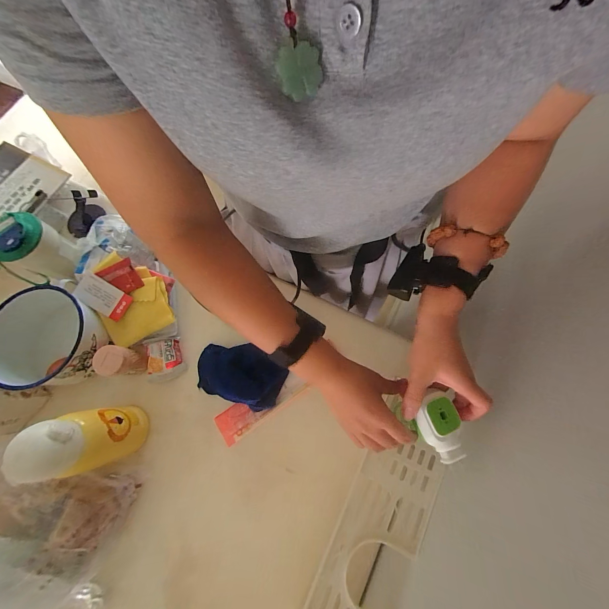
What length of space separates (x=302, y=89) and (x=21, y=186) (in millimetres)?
757

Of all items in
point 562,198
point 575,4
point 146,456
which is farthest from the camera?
point 146,456

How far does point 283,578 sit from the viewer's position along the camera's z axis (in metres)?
0.416

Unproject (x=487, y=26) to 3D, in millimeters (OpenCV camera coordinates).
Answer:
(82, -125, 121)

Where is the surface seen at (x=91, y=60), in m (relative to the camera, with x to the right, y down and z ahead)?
(-0.122, -0.140, 0.156)

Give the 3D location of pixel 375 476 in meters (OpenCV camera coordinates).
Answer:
(0.101, 0.246, 0.387)

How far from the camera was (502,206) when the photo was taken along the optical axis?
0.293 metres

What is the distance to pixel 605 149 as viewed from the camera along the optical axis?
1.032 ft

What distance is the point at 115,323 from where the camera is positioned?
507 mm

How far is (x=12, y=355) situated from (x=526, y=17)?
0.761 m

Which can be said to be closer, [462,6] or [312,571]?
[462,6]

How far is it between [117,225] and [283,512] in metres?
0.607

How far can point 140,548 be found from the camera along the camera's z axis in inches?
17.38

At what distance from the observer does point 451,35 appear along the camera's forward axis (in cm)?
12.8

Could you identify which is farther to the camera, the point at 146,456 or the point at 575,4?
the point at 146,456

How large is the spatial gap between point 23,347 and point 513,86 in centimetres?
76.8

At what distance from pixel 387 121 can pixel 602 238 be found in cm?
34.6

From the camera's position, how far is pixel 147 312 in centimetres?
50.3

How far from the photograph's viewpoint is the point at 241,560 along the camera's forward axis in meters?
0.433

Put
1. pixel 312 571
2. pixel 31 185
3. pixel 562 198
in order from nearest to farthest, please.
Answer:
1. pixel 562 198
2. pixel 312 571
3. pixel 31 185

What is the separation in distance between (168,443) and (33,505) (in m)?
0.187

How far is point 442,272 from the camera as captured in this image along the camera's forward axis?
326 millimetres

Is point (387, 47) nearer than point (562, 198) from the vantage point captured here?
Yes
